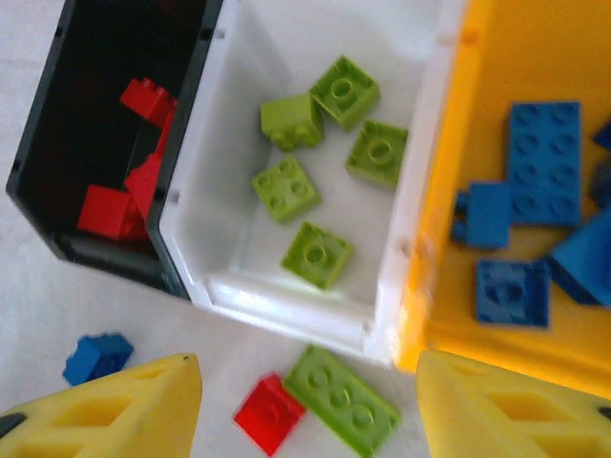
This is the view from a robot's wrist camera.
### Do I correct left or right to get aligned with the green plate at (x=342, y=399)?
Right

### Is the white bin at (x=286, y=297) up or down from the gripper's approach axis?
Down

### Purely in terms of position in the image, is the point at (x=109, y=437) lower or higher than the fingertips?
Lower

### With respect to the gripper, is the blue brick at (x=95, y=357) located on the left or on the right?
Left

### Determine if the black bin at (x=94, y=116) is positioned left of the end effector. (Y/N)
Y

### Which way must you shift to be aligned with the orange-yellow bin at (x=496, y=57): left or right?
Right

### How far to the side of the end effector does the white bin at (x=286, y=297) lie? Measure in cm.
0.9 centimetres to the left

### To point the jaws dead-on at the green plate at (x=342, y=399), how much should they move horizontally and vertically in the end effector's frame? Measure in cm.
2.1 centimetres to the right, 10.7 centimetres down

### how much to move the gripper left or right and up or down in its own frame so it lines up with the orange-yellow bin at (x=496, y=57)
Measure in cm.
9.6 centimetres to the right, 6.8 centimetres up

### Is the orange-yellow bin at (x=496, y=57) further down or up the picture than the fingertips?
Up

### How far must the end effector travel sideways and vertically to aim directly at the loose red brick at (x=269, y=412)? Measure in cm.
2.0 centimetres to the left, 11.5 centimetres down

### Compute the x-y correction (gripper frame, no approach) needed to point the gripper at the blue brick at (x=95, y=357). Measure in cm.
13.8 centimetres to the left, 11.1 centimetres down

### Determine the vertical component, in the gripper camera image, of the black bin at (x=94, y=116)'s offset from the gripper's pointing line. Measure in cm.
2.8 centimetres up

